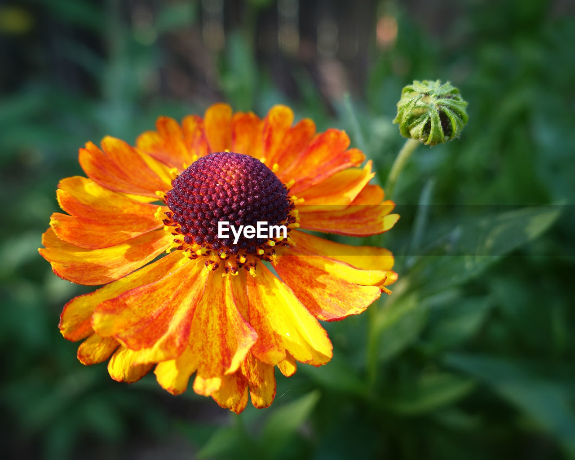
Q: What distance is the green flower bud located at [431, 112] from the camera at? Roughly is fine. Use a full sentence.
A: Seen from the camera, the green flower bud located at [431, 112] lies at a depth of 11 cm.
Q: Guess how far the dark red flower center located at [226, 200] is from the lens. Roughly is fine. Use a full sentence.
A: From the viewpoint of this photo, the dark red flower center located at [226, 200] is 12 cm away.
Q: For the log: distance between the dark red flower center located at [226, 200] and the orange petal located at [102, 258]? Roughly is fine. Use a full sentence.
A: Taking depth into account, the dark red flower center located at [226, 200] and the orange petal located at [102, 258] are 2 cm apart.
Q: Find the depth of the green leaf located at [479, 246]. Roughly is fine. Use a full sentence.
A: The estimated depth of the green leaf located at [479, 246] from the camera is 13 cm.
Q: i need the depth for point [118, 214]
Roughly is fine. Use a full sentence.
A: By my estimate, point [118, 214] is 13 cm from the camera.
Q: Give me the depth of the orange petal located at [102, 258]. Roughly is fine. Use a full sentence.
A: The depth of the orange petal located at [102, 258] is 12 cm.
Q: How far from the camera would you say point [365, 193] is? Roughly is fine. Use a full sentence.
A: The range from the camera to point [365, 193] is 12 cm.
